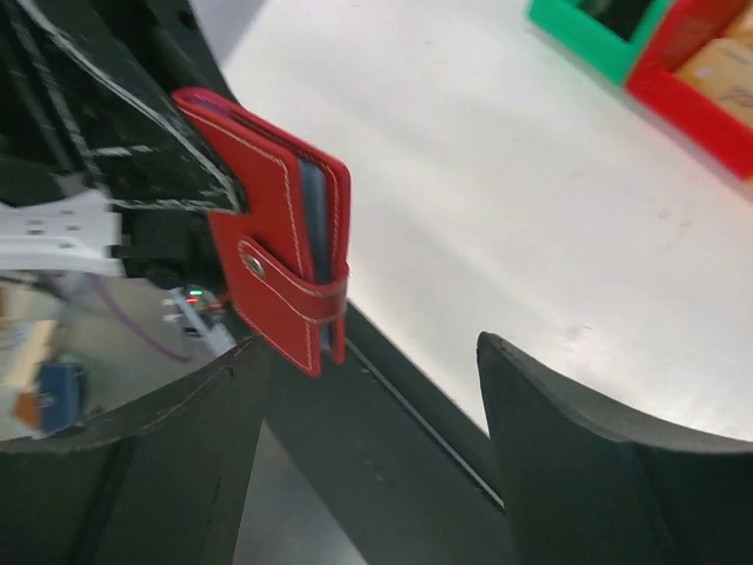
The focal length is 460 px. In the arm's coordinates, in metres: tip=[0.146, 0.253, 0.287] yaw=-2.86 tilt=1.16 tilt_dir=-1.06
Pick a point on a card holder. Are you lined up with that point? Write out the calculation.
Card holder: at (286, 241)
Where the gripper would land if lowered straight down: (525, 372)
Gap right in the image ≈ -0.029 m
Gap up in the image ≈ 0.036 m
Image right, in the arm's axes = (cos(yaw), sin(yaw)) = (cos(-2.86), sin(-2.86)) = (-0.961, -0.278)
Image up, in the arm's axes = (-sin(yaw), cos(yaw)) = (0.278, -0.961)
Move = gap right * image right + gap up * image up = -0.029 * (-0.961, -0.278) + 0.036 * (0.278, -0.961) = (0.038, -0.027) m
Target = tip + move = (0.146, 0.253) + (0.038, -0.027) = (0.184, 0.226) m
Length of the move = sqrt(0.038^2 + (-0.027)^2) = 0.047 m
Lined up (within 0.02 m)? 0.047 >= 0.02, so no
